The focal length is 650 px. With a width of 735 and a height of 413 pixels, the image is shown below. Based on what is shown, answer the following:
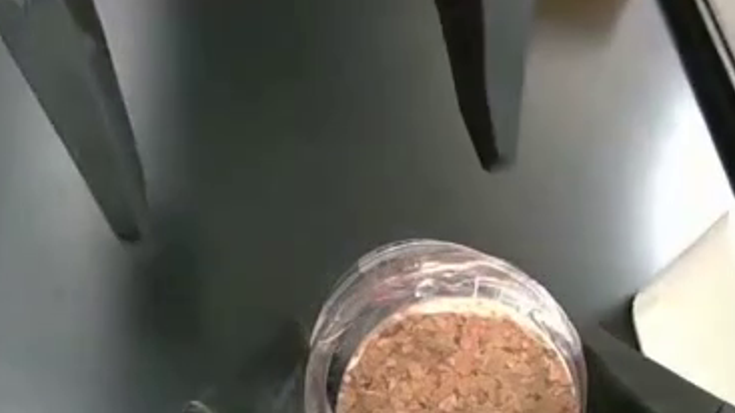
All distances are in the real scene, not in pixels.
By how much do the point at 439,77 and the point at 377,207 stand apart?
0.104 metres

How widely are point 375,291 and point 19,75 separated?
27.8 centimetres

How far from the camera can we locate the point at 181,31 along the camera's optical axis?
346 millimetres

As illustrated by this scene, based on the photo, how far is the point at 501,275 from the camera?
8.9 cm

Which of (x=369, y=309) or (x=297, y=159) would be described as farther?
(x=297, y=159)

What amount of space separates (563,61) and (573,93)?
0.087 feet

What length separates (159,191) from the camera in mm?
294

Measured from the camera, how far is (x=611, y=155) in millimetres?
395

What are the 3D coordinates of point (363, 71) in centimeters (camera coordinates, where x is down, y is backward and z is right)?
(-7.5, -37.0, -0.2)

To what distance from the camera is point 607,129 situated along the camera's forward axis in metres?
0.406

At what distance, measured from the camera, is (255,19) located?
365 mm

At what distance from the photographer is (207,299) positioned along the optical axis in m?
0.274

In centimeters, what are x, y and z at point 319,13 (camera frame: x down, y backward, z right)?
(-11.1, -38.3, -2.7)

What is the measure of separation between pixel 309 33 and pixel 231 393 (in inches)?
12.52

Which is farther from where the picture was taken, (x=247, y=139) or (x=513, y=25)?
(x=247, y=139)

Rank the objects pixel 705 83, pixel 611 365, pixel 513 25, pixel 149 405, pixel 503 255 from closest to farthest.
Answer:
pixel 611 365 < pixel 513 25 < pixel 149 405 < pixel 503 255 < pixel 705 83

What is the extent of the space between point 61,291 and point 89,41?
17.2 cm

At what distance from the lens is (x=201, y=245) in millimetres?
286

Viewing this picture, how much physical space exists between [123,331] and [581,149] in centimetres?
27.3

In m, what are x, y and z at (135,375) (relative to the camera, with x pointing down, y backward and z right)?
(0.065, -0.250, -0.089)

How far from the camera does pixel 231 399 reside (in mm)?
76

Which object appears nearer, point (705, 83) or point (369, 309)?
point (369, 309)

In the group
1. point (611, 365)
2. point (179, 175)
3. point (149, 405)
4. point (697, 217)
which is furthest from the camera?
point (697, 217)
